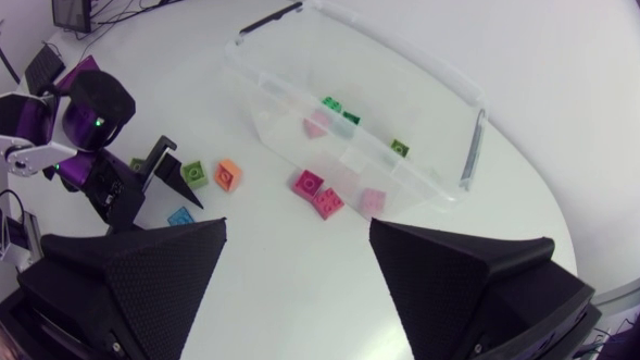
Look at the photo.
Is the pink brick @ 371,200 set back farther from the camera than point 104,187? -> Yes
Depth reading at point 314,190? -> About 13.5 inches
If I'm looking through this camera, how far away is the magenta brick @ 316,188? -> About 13.5 inches
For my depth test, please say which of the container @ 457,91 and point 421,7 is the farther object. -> Point 421,7
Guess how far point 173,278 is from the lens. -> About 2.4 inches
